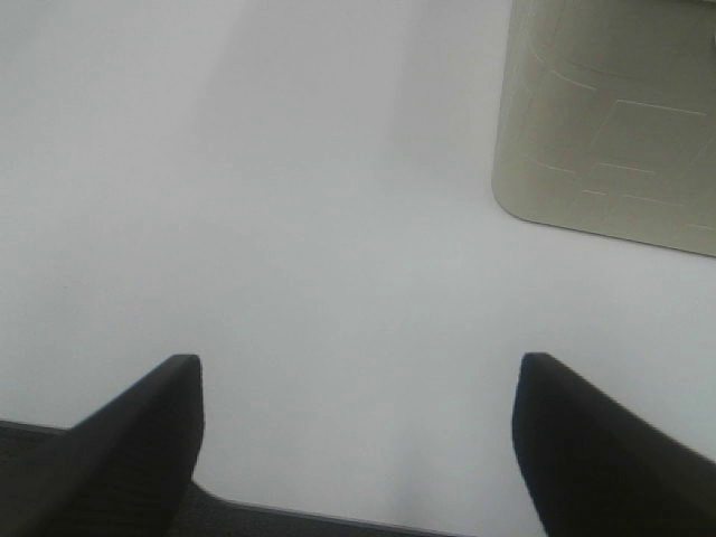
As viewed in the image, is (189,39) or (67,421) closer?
(67,421)

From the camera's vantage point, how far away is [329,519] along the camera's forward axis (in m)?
0.284

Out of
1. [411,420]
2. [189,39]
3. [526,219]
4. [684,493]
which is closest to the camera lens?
[684,493]

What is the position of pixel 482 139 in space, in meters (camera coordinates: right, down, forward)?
(0.096, -0.085, 0.433)

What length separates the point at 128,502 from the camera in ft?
0.274

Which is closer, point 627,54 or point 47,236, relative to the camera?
point 627,54

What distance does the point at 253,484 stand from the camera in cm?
29.0

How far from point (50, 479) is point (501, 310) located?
308 mm

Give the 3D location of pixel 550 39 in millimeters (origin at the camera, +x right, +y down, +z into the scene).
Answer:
(89, -97, 261)

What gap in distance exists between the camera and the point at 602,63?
0.260 m

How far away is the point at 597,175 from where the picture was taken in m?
0.326

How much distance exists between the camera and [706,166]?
302 millimetres

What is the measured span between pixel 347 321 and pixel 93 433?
10.27 inches

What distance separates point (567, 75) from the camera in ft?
0.887

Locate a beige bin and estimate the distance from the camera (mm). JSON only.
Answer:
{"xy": [610, 123], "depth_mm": 290}

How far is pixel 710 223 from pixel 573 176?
0.302 ft

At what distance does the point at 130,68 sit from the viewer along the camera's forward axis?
454 millimetres

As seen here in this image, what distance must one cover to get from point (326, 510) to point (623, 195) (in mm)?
246
